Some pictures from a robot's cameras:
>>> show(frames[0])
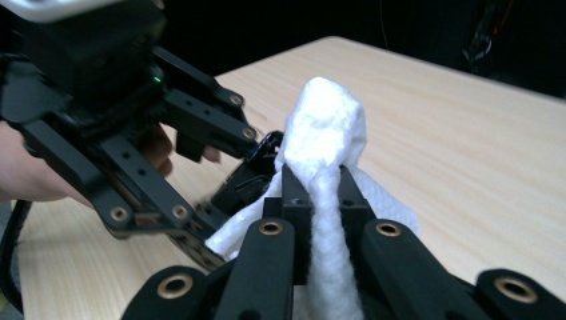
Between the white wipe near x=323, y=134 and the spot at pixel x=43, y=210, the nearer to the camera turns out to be the white wipe near x=323, y=134.
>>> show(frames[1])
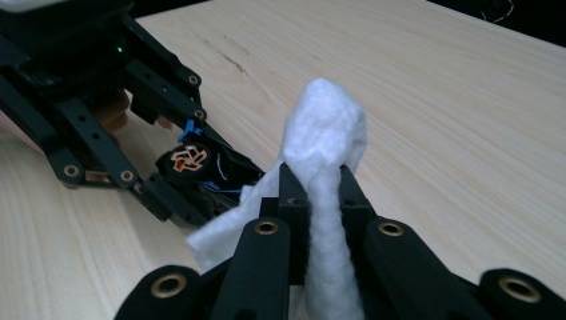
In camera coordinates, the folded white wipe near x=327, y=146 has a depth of 4 in.
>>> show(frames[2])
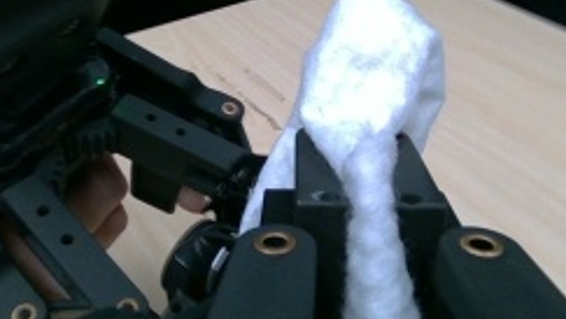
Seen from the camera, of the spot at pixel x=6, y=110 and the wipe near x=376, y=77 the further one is the spot at pixel x=6, y=110.
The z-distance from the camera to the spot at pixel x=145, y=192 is 7 in.
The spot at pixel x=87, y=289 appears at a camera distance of 5 in.
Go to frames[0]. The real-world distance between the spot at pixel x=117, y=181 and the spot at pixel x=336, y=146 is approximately 4 in.
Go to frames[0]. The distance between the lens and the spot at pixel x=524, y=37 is 48 in.
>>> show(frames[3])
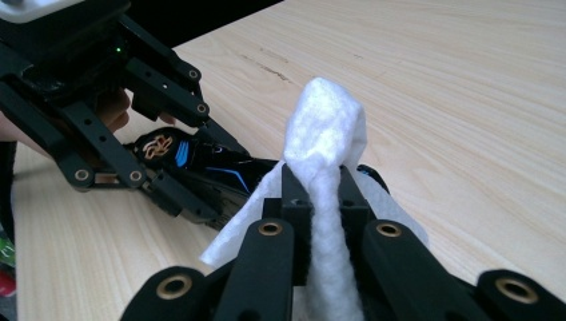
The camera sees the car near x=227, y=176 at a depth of 5 in.
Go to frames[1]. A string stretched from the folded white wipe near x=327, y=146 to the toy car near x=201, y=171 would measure 3 in.
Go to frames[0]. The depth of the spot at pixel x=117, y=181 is 5 in.
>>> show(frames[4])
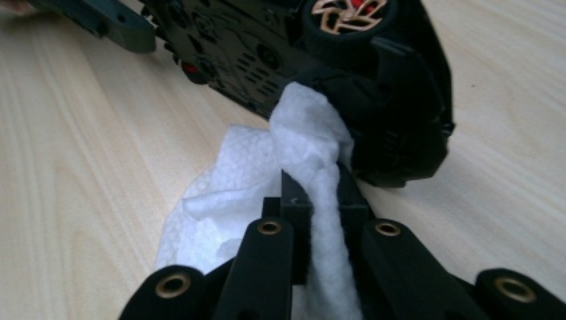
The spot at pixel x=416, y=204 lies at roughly 4 in from the camera.
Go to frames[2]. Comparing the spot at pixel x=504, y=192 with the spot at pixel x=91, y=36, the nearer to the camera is the spot at pixel x=91, y=36.
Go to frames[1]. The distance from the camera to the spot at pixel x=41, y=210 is 7 in.
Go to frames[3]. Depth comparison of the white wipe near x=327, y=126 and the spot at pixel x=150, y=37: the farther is the spot at pixel x=150, y=37.
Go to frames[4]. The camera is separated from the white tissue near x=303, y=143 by 3 in.
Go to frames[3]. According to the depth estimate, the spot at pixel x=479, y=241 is 6 in from the camera.
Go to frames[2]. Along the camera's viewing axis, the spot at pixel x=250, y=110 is 15 in out.
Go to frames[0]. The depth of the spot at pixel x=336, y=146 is 4 in.
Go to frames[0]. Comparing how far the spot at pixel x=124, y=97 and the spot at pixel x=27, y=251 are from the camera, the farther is the spot at pixel x=27, y=251.
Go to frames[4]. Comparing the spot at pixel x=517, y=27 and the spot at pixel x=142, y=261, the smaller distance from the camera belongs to the spot at pixel x=142, y=261.
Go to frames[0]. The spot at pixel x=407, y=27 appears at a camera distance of 50 in.
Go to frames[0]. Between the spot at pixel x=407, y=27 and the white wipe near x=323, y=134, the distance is 55 in.
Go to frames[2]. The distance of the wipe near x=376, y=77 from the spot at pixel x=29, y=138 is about 4 in.
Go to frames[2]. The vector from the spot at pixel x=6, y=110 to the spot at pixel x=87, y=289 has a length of 2 in.
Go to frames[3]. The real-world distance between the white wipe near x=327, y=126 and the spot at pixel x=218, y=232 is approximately 5 in.
